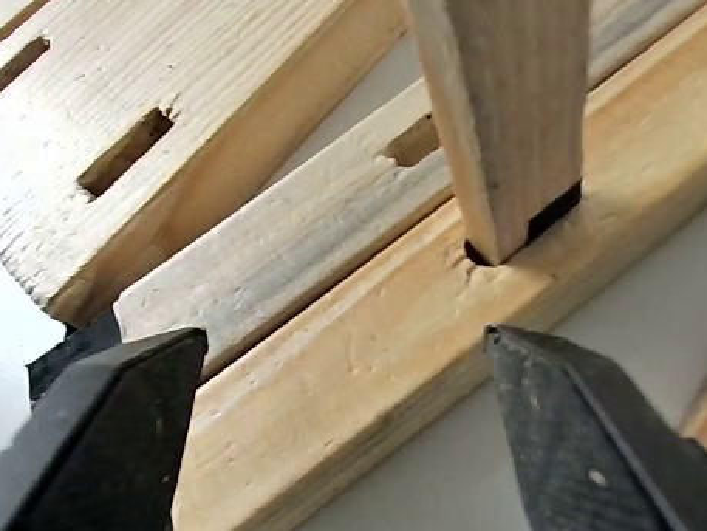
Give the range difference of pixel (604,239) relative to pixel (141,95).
About -5.5 centimetres.
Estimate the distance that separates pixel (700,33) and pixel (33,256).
About 20.2 centimetres.
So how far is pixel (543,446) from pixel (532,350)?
About 1.5 centimetres.
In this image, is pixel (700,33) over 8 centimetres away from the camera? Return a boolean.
True
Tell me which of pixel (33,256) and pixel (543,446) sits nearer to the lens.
Pixel (543,446).
